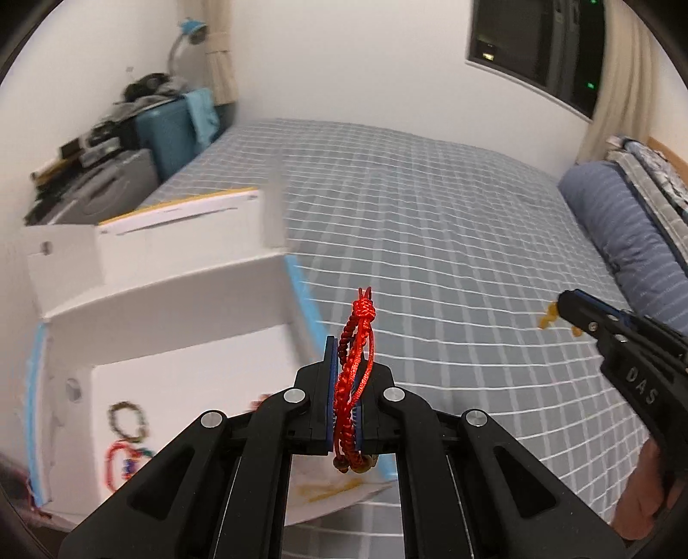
<question>What depth would a depth sensor at the camera report for the spot at pixel (537, 127)? Report lengths in inches.</question>
<answer>30.3 in</answer>
<question>Find the depth of the spot at pixel (498, 214). Report lengths in inches.</question>
<answer>25.7 in</answer>
<question>The spot at pixel (566, 341) or the spot at pixel (201, 89), which one's closer?</question>
<answer>the spot at pixel (566, 341)</answer>
<question>Which is closer to the camera if you compare the spot at pixel (428, 388) and the spot at pixel (329, 308)?</question>
<answer>the spot at pixel (428, 388)</answer>
<question>What depth would a depth sensor at the camera report for the spot at pixel (478, 315)? Report lengths in inches.</question>
<answer>15.0 in</answer>
